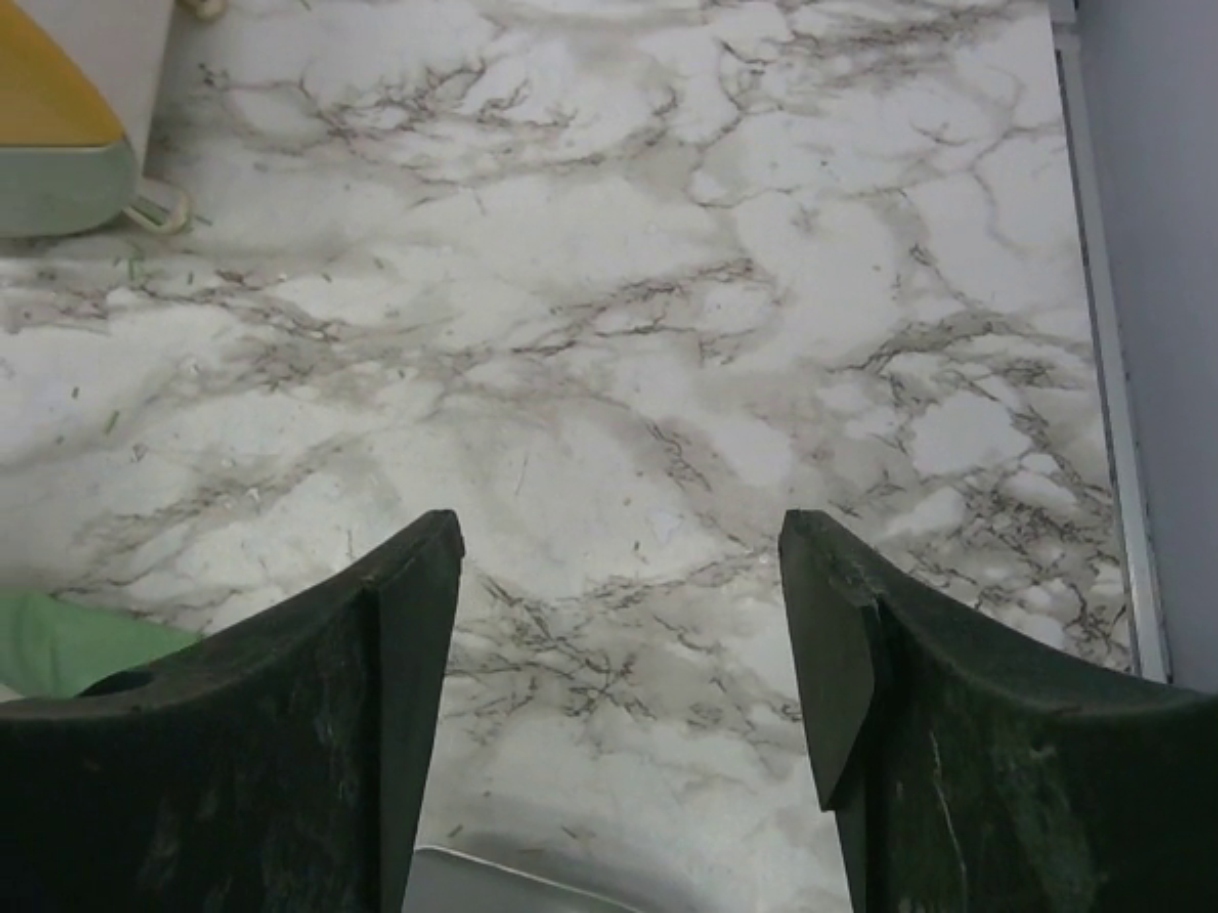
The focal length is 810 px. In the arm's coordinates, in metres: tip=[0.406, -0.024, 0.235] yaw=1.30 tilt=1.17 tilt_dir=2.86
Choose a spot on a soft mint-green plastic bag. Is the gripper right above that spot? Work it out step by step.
Soft mint-green plastic bag: pixel (62, 647)
Spot straight below the gripper: (627, 607)
Error right in the picture ~ -0.229 m
Error up in the picture ~ -0.017 m
Picture right, in the arm's axes = (cos(yaw), sin(yaw)) = (cos(1.30), sin(1.30)) = (0.267, 0.964)
Picture up, in the arm's axes = (-sin(yaw), cos(yaw)) = (-0.964, 0.267)
Move = error right * picture right + error up * picture up = -0.229 * (0.267, 0.964) + (-0.017) * (-0.964, 0.267) = (-0.045, -0.225) m
Goal = tip + move = (0.406, -0.024) + (-0.045, -0.225) = (0.361, -0.249) m
Distance to move = sqrt((-0.045)**2 + (-0.225)**2) = 0.229 m
Lined up (within 0.02 m)? 0.229 >= 0.02, so no
